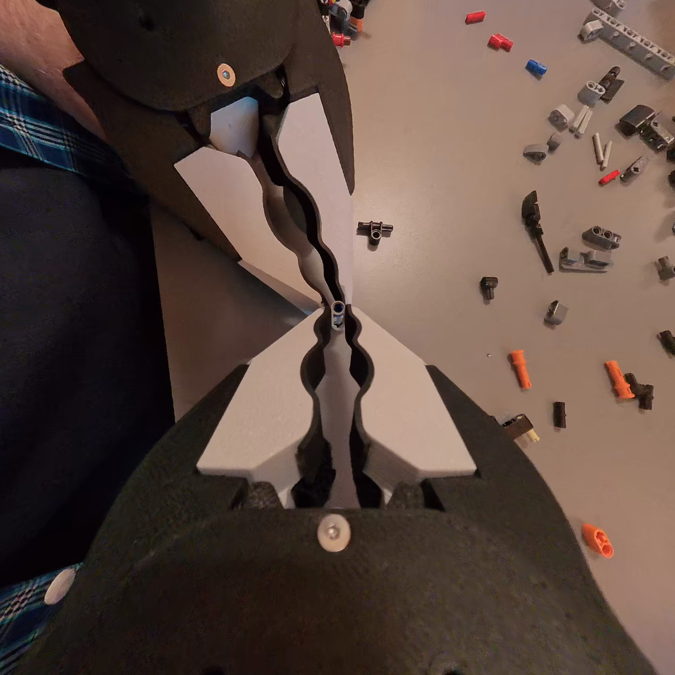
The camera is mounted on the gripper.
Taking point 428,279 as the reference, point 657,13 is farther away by 0.051 m.
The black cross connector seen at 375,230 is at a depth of 0.190 m.
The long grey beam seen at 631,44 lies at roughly 0.230 m from the camera.
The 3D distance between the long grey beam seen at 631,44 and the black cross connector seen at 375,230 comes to 0.274 m.
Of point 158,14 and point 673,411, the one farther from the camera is point 673,411.
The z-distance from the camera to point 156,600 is 0.042 m.
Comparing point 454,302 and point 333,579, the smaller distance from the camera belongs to point 333,579.
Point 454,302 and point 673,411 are 0.158 m apart.
